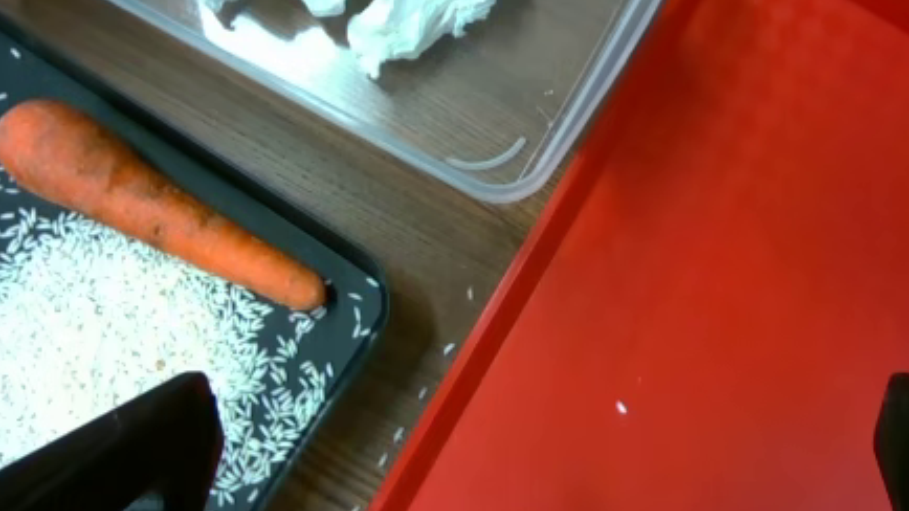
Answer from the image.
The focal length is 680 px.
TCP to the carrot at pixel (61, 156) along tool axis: 17.8 centimeters
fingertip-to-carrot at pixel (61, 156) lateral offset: Left by 20.1 centimeters
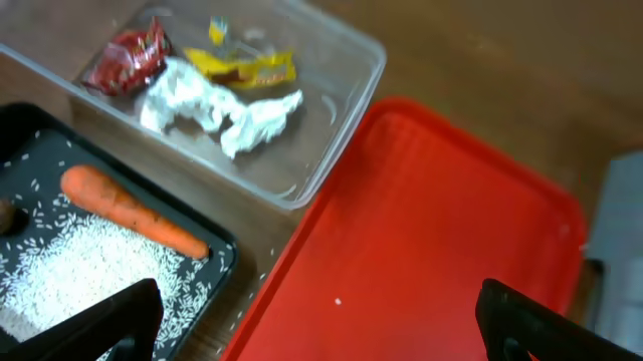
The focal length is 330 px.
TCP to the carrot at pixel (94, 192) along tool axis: 19.4 centimeters
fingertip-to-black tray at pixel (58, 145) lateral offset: Left by 27.7 centimeters
